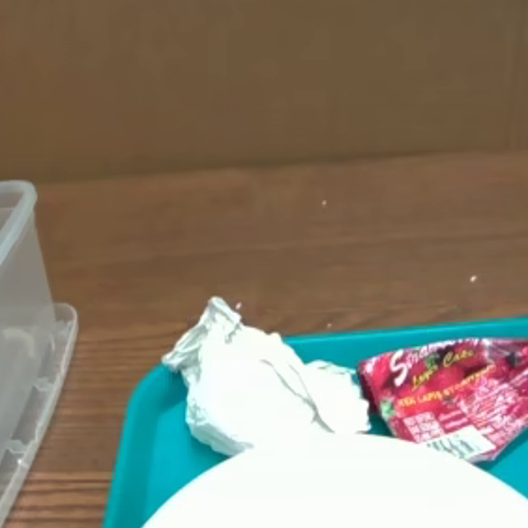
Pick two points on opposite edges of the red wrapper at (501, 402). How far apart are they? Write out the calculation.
Actual size ≈ 5.1 cm
Edges: (486, 339), (511, 441)
Size in the image = √((511 - 486)² + (441 - 339)²) = 105 px
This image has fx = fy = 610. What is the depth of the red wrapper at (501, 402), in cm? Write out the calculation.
Distance from the camera = focal length × actual size / size in the image = 610 × 5.1 / 105 = 29.6 cm
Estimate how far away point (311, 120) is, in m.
0.60
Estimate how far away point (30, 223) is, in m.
0.34
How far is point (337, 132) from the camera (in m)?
0.60
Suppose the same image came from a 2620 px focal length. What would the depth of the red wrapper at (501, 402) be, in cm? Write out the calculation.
Distance from the camera = focal length × actual size / size in the image = 2620 × 5.1 / 105 = 127.3 cm
